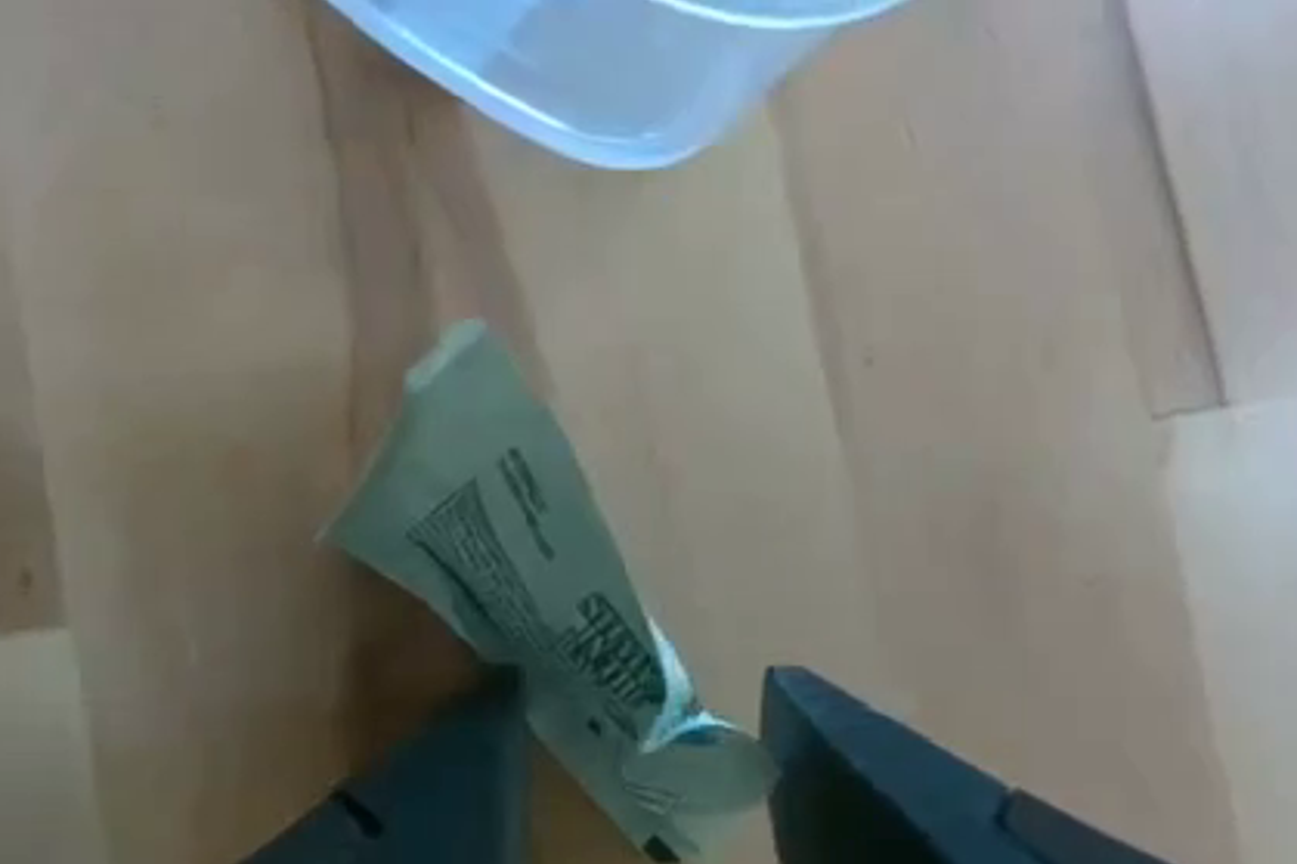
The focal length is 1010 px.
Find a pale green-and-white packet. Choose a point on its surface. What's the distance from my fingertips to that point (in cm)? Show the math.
Where the fingertips would meet: at (666, 723), depth ~ 10.9 cm
Pale green-and-white packet: at (468, 518), depth ~ 9.3 cm
Ahead = object depth - fingertip depth = 9.3 - 10.9 = -1.6 cm
Right of the fingertips ~ -2.0 cm
Down from the fingertips ~ -2.2 cm
Total distance = sqrt(ahead**2 + right**2 + down**2) = sqrt((-1.6)**2 + (-2.0)**2 + (-2.2)**2) = 3.4 cm
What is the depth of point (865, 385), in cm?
12.0
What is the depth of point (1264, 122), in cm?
13.6
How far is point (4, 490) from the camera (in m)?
0.099
